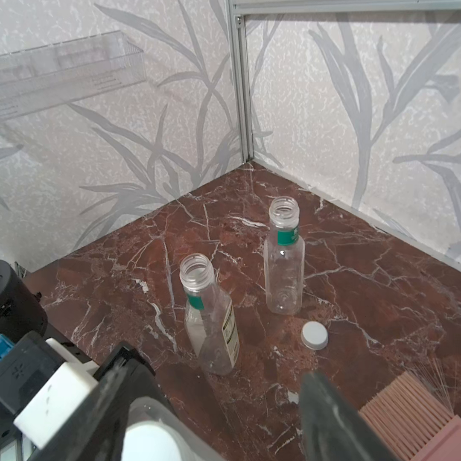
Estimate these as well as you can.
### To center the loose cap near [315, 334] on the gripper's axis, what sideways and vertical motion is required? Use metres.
Right by 0.160 m, down by 0.270 m

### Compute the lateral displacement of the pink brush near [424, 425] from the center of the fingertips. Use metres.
Right by 0.258 m

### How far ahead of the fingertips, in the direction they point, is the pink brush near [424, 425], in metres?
0.150 m

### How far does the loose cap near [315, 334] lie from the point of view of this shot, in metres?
0.456 m

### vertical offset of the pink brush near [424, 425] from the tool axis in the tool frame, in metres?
Down by 0.282 m

